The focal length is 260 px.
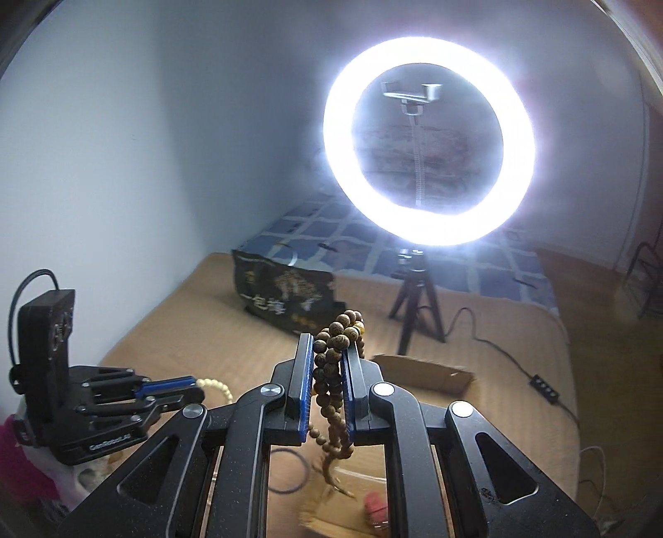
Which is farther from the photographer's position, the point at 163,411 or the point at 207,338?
the point at 207,338

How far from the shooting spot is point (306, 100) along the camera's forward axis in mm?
994

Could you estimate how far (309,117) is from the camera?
1.055 metres

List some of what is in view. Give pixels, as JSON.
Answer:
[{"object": "long brown wooden bead necklace", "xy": [332, 373]}, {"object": "dark hair tie", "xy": [290, 472]}]

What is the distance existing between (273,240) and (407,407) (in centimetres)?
86.4

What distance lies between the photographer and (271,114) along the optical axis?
0.825 metres

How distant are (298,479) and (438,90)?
488 mm

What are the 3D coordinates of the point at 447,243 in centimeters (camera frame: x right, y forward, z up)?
(15.6, 30.0, 4.1)

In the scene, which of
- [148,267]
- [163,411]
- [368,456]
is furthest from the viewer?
[148,267]

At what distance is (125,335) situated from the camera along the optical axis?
0.469 metres

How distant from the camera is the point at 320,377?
0.345ft

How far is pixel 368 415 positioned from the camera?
0.068m

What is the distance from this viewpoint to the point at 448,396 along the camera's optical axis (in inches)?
12.89

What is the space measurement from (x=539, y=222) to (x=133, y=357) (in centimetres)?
192.7

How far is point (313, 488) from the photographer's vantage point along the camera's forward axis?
0.237m

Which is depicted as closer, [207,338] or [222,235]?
[207,338]

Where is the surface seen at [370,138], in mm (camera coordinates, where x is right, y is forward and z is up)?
(56, 292, 177)

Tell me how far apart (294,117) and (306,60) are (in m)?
0.344
